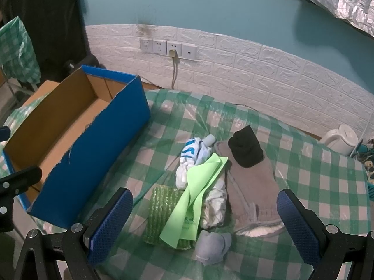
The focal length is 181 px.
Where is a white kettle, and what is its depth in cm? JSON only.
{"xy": [340, 137], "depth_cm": 60.3}
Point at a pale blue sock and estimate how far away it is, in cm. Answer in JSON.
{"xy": [214, 246], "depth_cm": 22.1}
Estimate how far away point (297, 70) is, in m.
0.658
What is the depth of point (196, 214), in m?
0.259
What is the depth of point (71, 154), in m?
0.210
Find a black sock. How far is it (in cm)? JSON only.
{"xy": [246, 148], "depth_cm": 30.4}
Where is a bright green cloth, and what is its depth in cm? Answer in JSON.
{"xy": [196, 198], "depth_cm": 27.6}
